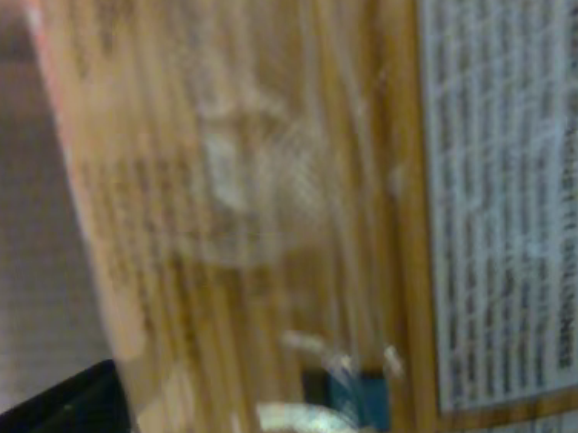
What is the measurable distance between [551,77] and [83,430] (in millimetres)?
88

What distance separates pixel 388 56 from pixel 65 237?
72 millimetres

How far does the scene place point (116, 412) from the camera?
0.098 m

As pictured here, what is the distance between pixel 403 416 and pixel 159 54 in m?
0.048

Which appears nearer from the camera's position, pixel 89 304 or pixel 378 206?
pixel 378 206

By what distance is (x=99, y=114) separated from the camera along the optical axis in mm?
58

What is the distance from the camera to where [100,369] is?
3.78 inches

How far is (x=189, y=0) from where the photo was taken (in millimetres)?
51

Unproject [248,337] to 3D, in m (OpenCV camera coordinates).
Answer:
(-0.004, 0.014, 0.059)

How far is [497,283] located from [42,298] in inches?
3.28

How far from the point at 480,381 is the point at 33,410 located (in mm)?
65

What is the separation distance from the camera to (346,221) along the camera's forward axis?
52 millimetres

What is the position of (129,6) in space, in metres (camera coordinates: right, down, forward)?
(-0.016, -0.021, 0.053)

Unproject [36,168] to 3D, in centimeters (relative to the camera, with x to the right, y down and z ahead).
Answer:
(-4.3, -0.8, 9.3)

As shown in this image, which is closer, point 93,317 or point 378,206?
point 378,206

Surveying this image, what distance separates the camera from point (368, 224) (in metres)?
0.052

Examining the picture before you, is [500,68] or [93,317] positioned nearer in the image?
[500,68]

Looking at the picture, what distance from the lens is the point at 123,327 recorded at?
0.211ft

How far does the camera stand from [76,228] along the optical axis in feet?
0.311

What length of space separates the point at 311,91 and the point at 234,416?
4.0 cm

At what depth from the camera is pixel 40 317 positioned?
10.1cm
